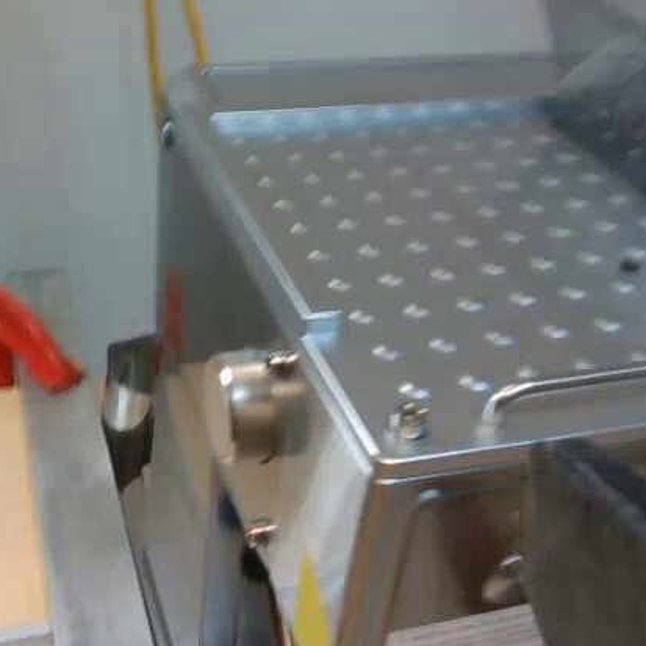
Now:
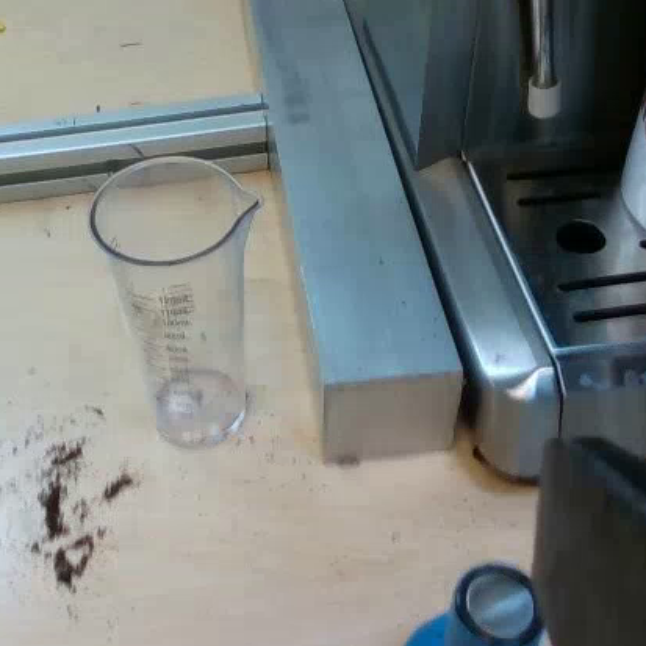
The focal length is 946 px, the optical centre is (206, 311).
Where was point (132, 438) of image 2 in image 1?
out of view
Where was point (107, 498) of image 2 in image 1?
out of view
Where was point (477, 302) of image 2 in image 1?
out of view
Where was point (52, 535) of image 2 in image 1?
out of view
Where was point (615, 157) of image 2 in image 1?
out of view
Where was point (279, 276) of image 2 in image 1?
out of view
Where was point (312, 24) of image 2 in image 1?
[97, 552]
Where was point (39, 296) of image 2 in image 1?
out of view
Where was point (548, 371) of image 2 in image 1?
out of view
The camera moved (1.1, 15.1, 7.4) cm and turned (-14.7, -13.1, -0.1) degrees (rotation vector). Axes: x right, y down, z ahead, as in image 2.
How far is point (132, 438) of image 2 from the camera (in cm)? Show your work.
Match in image 1: out of view, so can't triangulate
Depth by eye ≈ 40.3 cm
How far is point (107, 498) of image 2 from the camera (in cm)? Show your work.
Match in image 1: out of view, so can't triangulate
Depth by eye ≈ 38.4 cm
